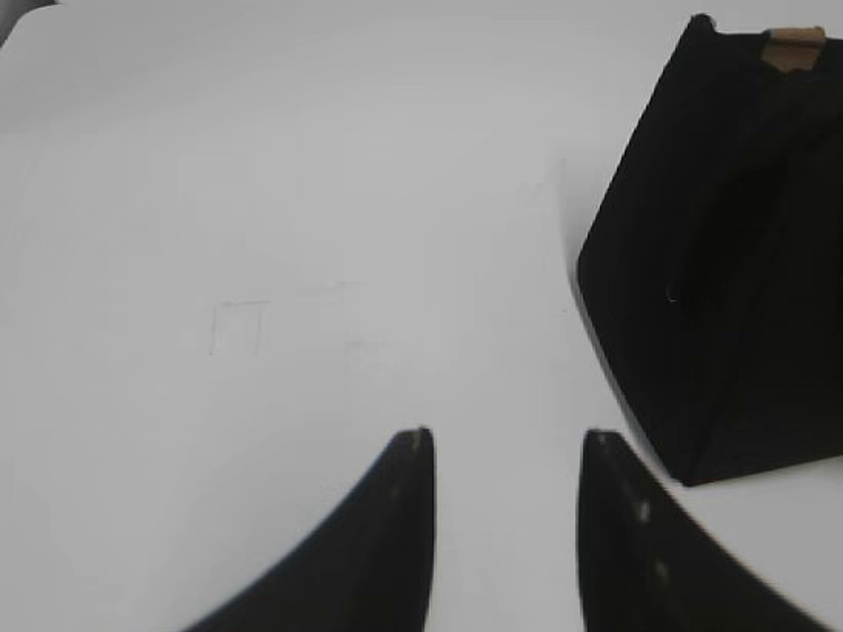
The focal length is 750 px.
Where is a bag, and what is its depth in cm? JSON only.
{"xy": [740, 274], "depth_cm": 30.8}
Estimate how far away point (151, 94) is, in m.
0.571
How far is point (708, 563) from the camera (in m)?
0.082
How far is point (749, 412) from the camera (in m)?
0.351
